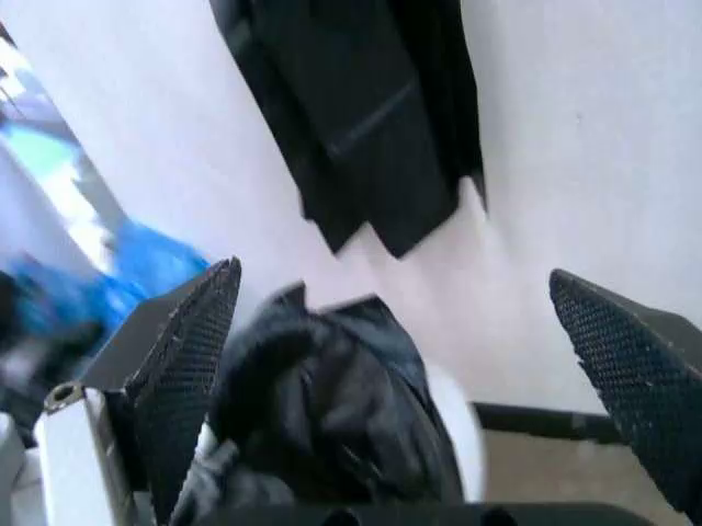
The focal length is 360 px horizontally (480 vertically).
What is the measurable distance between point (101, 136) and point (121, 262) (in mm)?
174

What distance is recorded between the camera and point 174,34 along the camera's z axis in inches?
18.00

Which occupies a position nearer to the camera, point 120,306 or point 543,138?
point 543,138

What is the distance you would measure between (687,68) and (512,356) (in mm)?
352

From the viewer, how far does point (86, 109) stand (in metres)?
0.59

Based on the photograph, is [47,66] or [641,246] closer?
[641,246]

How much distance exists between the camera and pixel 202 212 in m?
0.63

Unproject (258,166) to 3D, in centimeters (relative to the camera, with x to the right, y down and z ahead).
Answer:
(-12.8, -11.1, 52.9)

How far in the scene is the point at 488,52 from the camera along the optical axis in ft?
1.15

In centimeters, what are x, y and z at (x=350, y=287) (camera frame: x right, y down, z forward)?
(1.0, 2.7, 60.6)

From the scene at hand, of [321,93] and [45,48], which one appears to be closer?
[321,93]

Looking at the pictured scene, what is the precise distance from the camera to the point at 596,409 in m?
0.56

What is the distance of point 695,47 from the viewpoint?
29.4cm

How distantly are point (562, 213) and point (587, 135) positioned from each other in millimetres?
75

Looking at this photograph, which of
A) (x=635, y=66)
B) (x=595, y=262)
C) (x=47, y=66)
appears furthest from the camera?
(x=47, y=66)

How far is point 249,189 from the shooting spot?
55.9 cm

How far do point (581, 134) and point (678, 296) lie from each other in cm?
20.4

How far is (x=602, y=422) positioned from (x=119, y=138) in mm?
871

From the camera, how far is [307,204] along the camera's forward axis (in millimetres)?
487

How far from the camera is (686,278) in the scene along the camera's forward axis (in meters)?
0.40

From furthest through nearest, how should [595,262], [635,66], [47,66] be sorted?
[47,66], [595,262], [635,66]

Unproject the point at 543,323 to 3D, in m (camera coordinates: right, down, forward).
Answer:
(0.285, 0.062, 0.507)

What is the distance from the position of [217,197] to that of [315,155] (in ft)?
0.81
